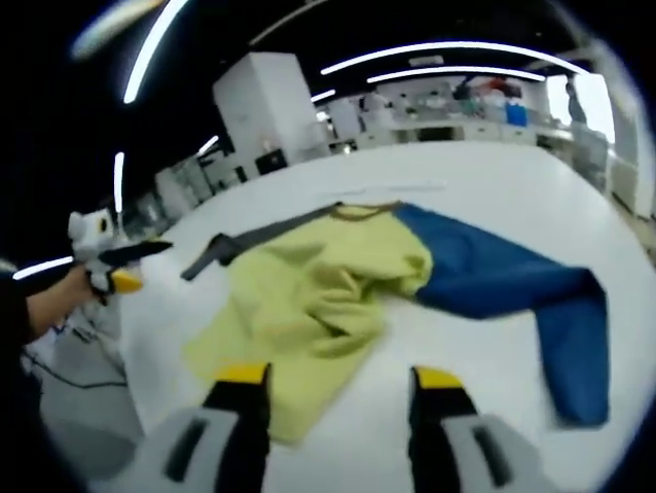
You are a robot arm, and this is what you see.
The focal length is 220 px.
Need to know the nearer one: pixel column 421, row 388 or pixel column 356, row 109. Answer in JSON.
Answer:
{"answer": "pixel column 421, row 388"}
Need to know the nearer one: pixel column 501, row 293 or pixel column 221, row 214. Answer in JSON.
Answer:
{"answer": "pixel column 501, row 293"}
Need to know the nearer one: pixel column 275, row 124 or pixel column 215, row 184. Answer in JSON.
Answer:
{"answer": "pixel column 275, row 124"}
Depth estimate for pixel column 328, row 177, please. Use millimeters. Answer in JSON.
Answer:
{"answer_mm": 680}
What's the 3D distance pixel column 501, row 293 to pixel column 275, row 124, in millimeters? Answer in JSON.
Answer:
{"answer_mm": 2950}
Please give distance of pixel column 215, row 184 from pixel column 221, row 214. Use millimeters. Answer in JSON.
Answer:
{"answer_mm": 5768}
